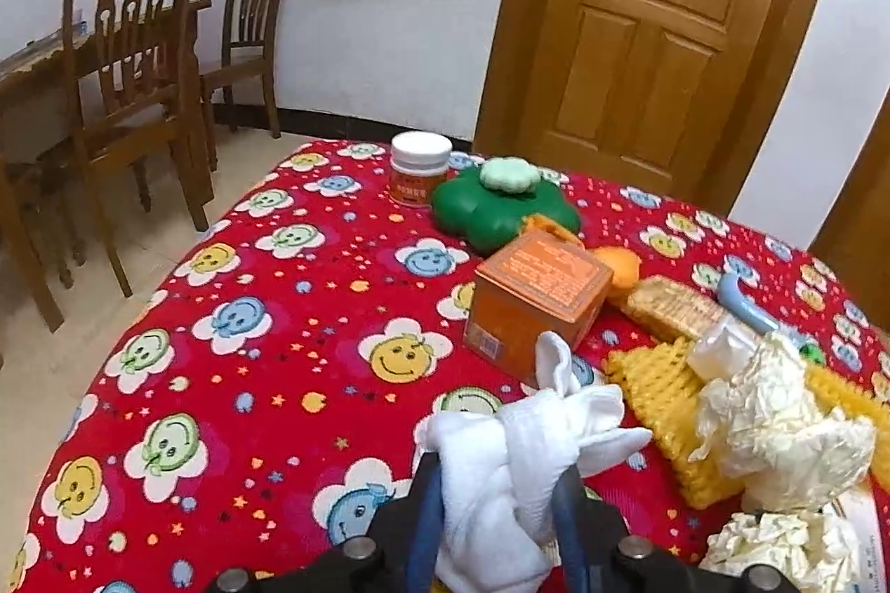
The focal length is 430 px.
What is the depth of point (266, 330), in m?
0.178
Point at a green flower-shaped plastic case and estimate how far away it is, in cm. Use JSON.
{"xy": [502, 208], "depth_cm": 24.5}
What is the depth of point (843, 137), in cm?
97.7
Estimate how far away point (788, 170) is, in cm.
115.0
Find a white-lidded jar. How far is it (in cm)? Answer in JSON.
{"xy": [421, 170], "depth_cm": 25.7}
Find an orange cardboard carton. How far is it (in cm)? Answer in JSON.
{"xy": [540, 307], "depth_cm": 15.8}
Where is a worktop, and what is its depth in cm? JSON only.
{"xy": [242, 342], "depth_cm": 17.0}
